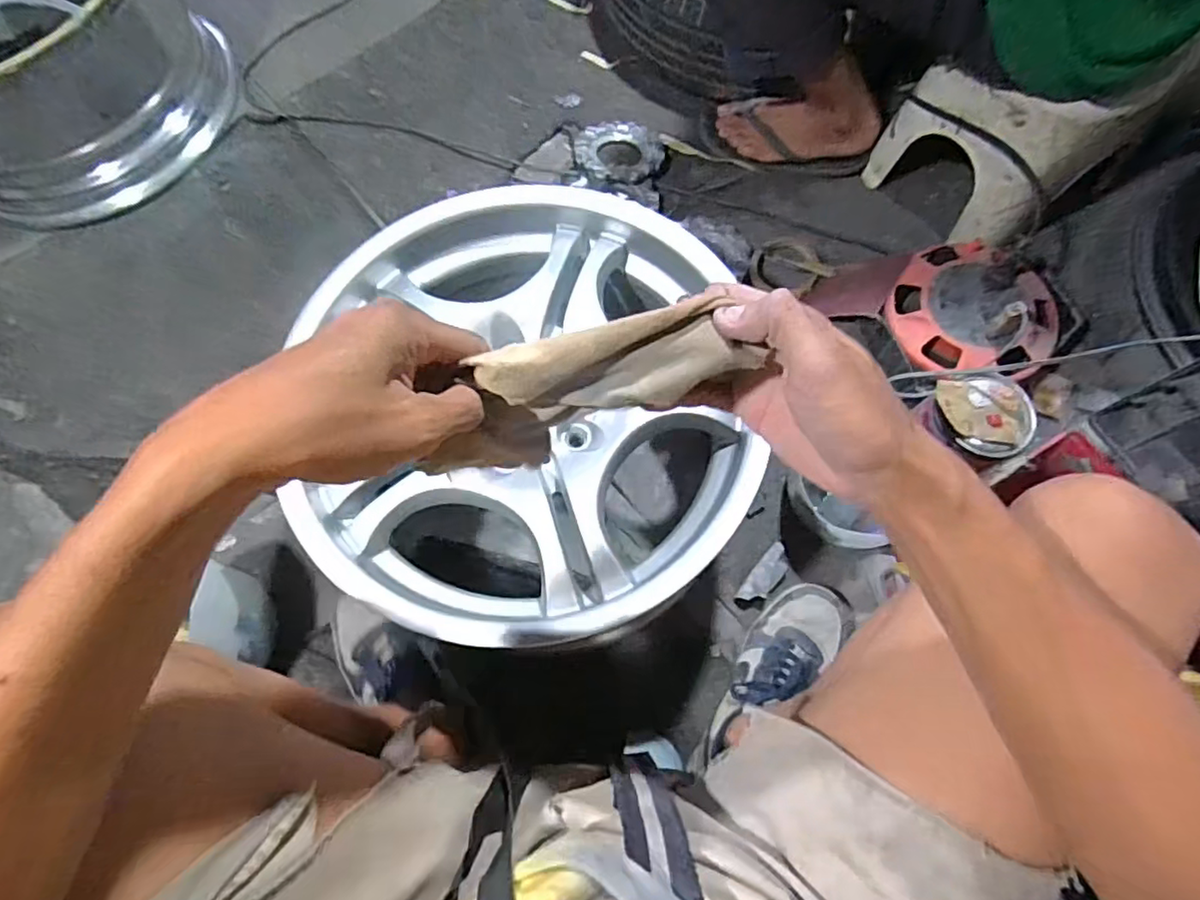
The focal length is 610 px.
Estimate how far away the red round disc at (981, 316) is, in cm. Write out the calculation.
Endpoints: (882, 308), (1059, 308)
Physical span ~ 21.7 cm
Span in pixels = 1059 - 882 = 177 px
Depth = focal length * physical span / span in pixels = 610 * 21.7 / 177 = 74.8 cm
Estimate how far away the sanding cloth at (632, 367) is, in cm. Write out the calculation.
Endpoints: (467, 369), (731, 300)
Physical span ~ 13.3 cm
Span in pixels = sqrt((731 - 467)**2 + (369 - 300)**2) = 273 px
Depth = focal length * physical span / span in pixels = 610 * 13.3 / 273 = 29.7 cm
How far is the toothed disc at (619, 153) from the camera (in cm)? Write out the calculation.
Endpoints: (573, 153), (666, 153)
Physical span ~ 14.4 cm
Span in pixels = 666 - 573 = 93 px
Depth = focal length * physical span / span in pixels = 610 * 14.4 / 93 = 94.5 cm
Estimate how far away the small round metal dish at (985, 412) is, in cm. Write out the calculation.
Endpoints: (941, 416), (1037, 416)
Physical span ~ 10.5 cm
Span in pixels = 1037 - 941 = 96 px
Depth = focal length * physical span / span in pixels = 610 * 10.5 / 96 = 66.7 cm
